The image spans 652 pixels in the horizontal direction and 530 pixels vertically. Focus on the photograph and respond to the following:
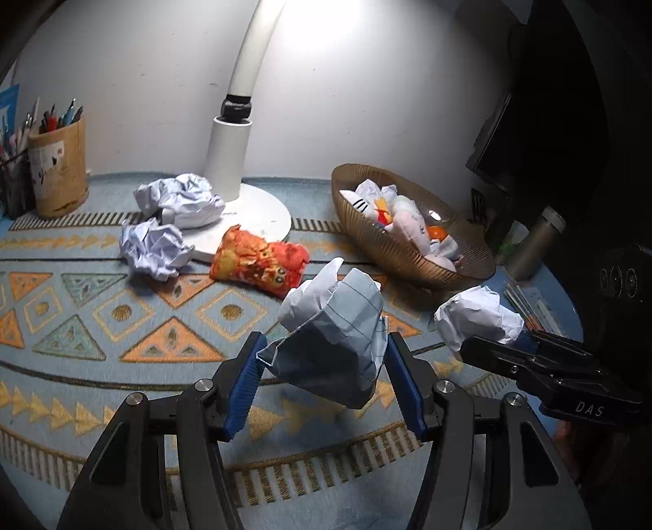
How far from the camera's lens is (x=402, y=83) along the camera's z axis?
0.983 ft

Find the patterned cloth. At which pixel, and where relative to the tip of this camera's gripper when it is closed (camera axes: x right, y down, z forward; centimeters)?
(122,326), offset (-16.2, 0.9, 2.0)

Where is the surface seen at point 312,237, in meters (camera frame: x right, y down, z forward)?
(-0.013, -0.044, 0.320)

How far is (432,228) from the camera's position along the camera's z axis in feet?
1.13

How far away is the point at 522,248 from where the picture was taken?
0.45 meters

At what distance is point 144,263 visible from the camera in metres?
0.16

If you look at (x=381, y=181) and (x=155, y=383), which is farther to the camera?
(x=381, y=181)

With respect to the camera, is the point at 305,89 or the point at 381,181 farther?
the point at 381,181

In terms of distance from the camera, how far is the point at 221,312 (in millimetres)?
198

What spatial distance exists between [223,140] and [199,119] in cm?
9.2

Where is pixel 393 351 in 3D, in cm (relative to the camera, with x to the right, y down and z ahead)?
(3.0, 3.4, 10.2)

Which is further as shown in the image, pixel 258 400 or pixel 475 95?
pixel 475 95

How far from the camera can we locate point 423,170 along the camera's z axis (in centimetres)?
43.8

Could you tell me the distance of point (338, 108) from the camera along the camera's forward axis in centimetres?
31.5

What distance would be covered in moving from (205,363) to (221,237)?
0.424 feet

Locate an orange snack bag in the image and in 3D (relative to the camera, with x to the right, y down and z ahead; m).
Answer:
(261, 265), at (-0.054, -0.006, 0.214)

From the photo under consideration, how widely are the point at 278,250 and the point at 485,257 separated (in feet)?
1.01

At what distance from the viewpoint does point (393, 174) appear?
1.388 feet

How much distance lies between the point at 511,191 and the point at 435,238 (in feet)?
0.80
